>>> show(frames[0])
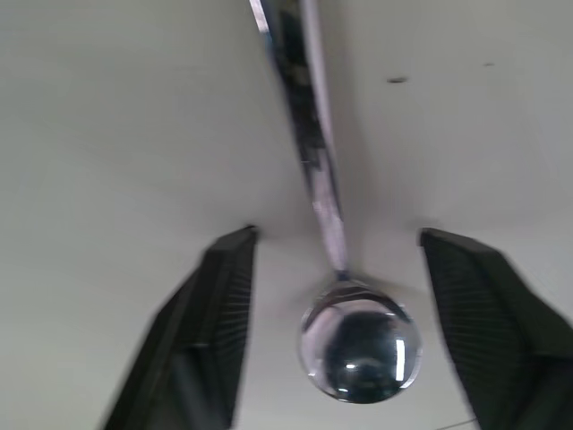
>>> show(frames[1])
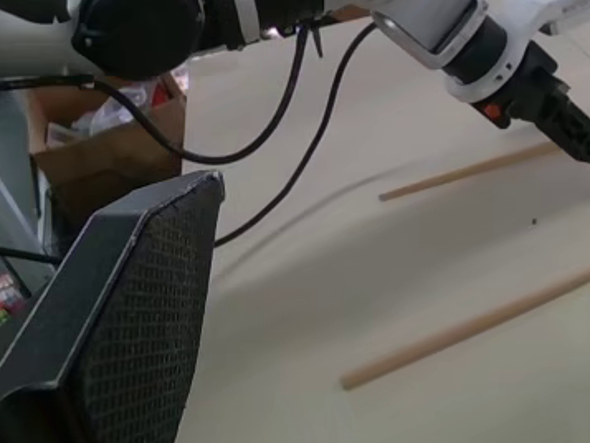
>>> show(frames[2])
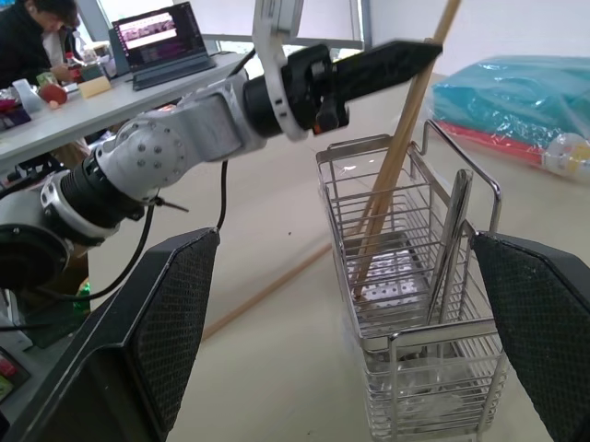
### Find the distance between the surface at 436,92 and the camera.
Approx. 54.8 centimeters

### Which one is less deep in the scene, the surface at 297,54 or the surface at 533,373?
The surface at 533,373

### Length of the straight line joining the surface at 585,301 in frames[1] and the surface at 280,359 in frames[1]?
Approx. 18.6 centimeters

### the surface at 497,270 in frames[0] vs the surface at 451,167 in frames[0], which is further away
The surface at 451,167 in frames[0]

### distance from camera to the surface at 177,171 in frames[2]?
Approx. 28.8 centimeters

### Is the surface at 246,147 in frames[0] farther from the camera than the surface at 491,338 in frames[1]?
No

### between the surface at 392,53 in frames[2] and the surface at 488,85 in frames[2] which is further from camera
The surface at 488,85 in frames[2]

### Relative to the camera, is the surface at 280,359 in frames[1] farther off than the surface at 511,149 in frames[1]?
No

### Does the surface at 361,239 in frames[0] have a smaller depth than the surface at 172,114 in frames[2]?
Yes

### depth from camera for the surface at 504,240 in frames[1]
Approx. 43.0 centimeters

